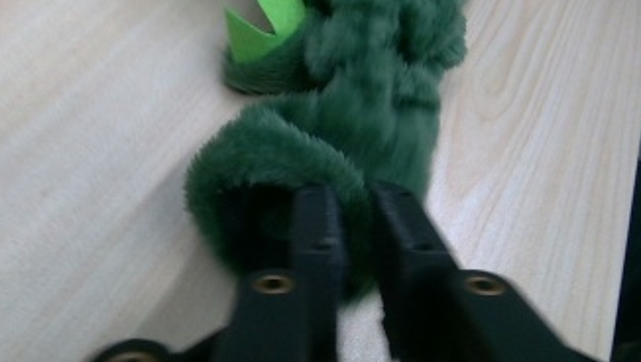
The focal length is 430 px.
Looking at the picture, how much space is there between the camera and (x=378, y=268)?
90mm

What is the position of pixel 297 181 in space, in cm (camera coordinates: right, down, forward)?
(-0.5, 0.0, 9.5)

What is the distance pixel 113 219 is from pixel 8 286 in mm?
27

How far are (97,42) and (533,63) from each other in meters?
0.170

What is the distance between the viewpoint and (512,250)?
5.66 inches

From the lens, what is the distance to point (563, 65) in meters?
0.191

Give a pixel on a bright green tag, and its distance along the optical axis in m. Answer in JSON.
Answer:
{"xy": [282, 8], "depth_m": 0.125}

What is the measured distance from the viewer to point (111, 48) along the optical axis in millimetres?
130

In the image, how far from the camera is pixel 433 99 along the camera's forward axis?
0.366 feet

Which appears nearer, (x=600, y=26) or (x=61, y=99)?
(x=61, y=99)

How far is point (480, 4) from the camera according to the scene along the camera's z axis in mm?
191

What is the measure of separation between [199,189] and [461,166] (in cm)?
9.7

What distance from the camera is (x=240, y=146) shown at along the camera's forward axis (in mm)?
93

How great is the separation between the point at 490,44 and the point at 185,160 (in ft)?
0.446

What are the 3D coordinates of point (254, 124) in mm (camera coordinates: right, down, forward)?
(-15, -12, 95)

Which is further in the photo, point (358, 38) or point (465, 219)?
point (465, 219)

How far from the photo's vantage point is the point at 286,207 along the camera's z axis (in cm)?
9.7

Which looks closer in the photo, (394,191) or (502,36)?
(394,191)
